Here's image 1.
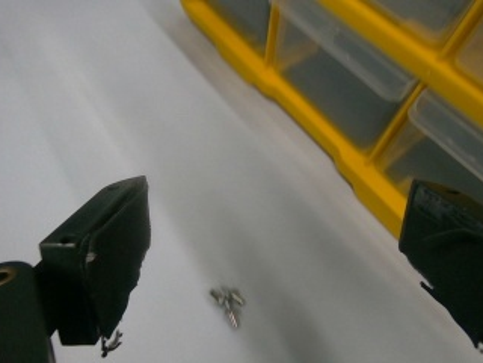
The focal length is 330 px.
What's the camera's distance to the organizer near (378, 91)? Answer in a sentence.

I'd say 0.186 metres.

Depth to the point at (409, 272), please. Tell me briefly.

0.229 metres or so.

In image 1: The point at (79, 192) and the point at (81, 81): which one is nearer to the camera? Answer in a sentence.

The point at (79, 192) is in front.

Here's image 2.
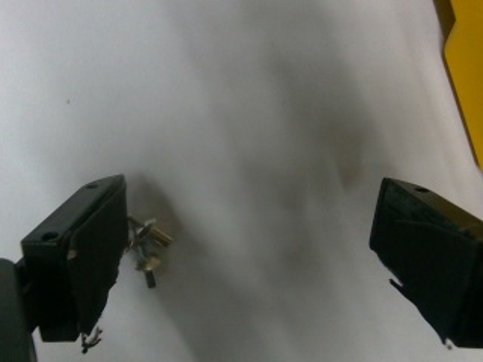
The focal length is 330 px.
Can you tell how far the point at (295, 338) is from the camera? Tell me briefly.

Somewhere near 0.132 metres.

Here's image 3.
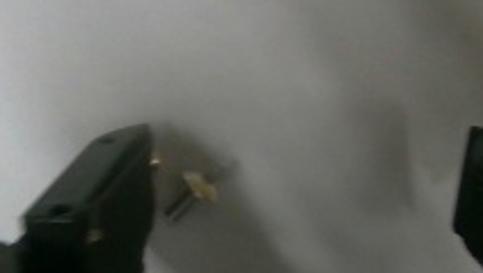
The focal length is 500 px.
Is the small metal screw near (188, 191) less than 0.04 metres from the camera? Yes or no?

No

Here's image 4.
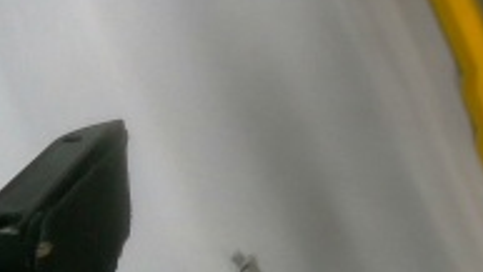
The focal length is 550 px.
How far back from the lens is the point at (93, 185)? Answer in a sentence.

It's about 0.084 metres away.

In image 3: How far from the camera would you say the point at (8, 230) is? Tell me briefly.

0.110 metres, roughly.

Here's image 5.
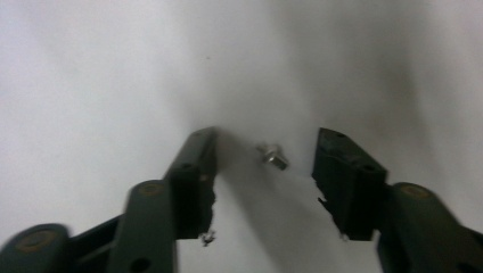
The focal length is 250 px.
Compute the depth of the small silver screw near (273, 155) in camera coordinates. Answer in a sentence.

It's 0.109 metres away.

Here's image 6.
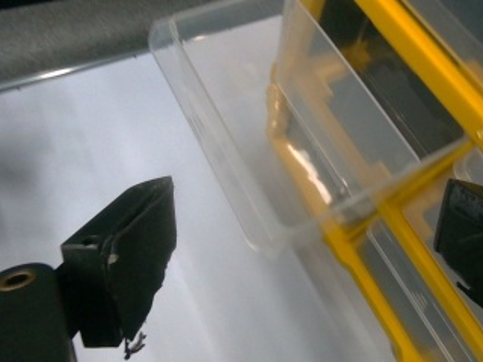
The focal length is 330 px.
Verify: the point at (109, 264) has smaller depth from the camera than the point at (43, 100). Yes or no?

Yes

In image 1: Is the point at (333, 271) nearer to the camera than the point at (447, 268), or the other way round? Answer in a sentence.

The point at (447, 268) is nearer.

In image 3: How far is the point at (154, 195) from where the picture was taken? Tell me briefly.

Estimated at 0.107 metres.

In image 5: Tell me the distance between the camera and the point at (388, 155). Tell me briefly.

0.109 metres.

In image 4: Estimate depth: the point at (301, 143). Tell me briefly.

Looks like 0.240 metres.

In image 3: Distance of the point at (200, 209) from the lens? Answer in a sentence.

I'd estimate 0.112 metres.

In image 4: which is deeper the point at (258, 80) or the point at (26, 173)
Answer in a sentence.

I'd go with the point at (258, 80).

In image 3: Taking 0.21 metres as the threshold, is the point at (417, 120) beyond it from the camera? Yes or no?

No

